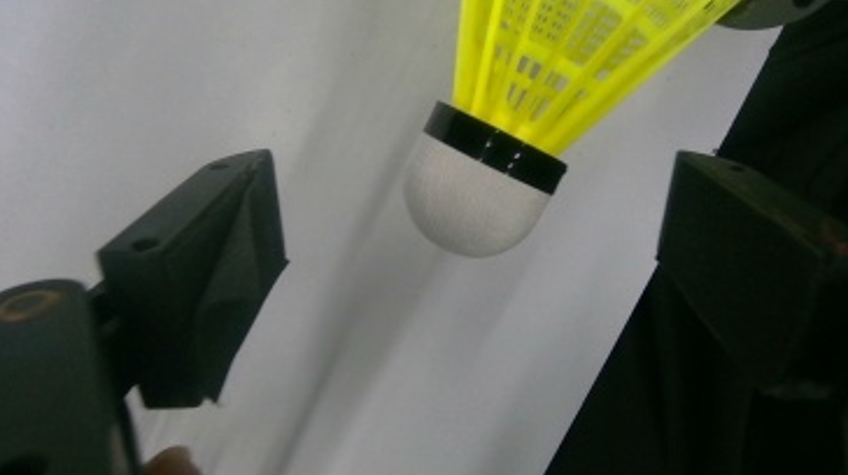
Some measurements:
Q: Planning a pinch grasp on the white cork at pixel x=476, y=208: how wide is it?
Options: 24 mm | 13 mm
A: 24 mm
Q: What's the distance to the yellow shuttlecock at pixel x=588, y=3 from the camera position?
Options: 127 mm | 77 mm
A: 77 mm
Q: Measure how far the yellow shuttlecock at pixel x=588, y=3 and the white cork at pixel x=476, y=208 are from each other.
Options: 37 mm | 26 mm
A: 37 mm
